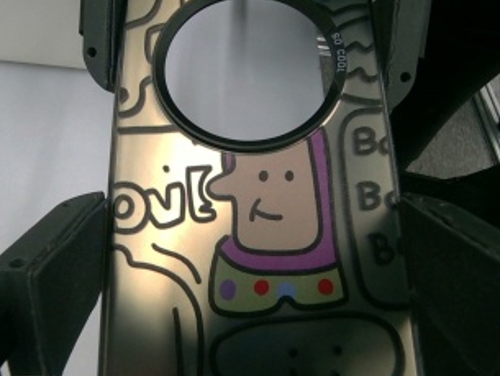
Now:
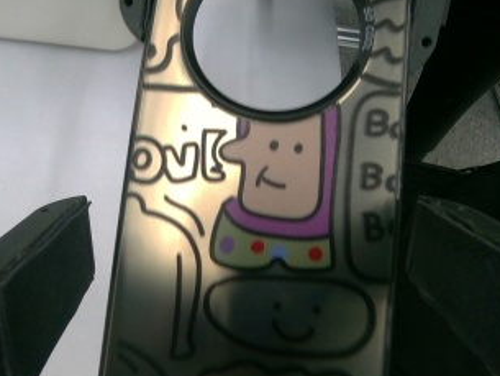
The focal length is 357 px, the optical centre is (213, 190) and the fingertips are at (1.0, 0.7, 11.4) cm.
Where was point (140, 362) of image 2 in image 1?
out of view
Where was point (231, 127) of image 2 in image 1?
[216, 162]
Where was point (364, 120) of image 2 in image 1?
[351, 140]
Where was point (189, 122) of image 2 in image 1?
[170, 162]
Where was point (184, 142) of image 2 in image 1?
[167, 183]
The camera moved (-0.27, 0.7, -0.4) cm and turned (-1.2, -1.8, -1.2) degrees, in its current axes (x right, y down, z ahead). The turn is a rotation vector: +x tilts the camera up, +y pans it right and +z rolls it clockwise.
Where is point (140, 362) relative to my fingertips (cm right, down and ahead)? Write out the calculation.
Same point in image 1: out of view, so can't triangulate
Estimated depth ~ 8.8 cm
Right of the camera = (x - centre x) * depth / focal length = (140 - 213) * 8.8 / 357 = -1.8 cm
Down from the camera = (y - centre y) * depth / focal length = (362 - 190) * 8.8 / 357 = 4.2 cm
From the fingertips = (right, down, depth) - fingertips = (-1.8, 4.2, 8.8) - (1.0, 0.7, 11.4) = (-2.8, 3.5, -2.6) cm
Would the fingertips close on that exact spot? no
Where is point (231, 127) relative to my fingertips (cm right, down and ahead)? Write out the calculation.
Same point in image 1: (216, 162)
Lens distortion: small
Without the rotation = (216, 162) rotated by (1.2, 1.8, 1.2) degrees = (228, 155)
Parallax in y = 155 - 127 = 28 px
Pixels from centre = 155 - 190 = -35 px
Depth = (focal length * move down - pixels from centre * move ahead) / parallax = (357 * 0.7 - (-35) * (-0.4)) / 28 = (249.9 - 14) / 28 = 235.9 / 28 = 8.4 cm
Right of the camera = (x - centre x) * depth / focal length = (231 - 213) * 8.4 / 357 = 0.4 cm
Down from the camera = (y - centre y) * depth / focal length = (127 - 190) * 8.4 / 357 = -1.5 cm
From the fingertips = (right, down, depth) - fingertips = (0.4, -1.5, 8.4) - (1.0, 0.7, 11.4) = (-0.6, -2.2, -3.0) cm
Would the fingertips close on that exact spot? no
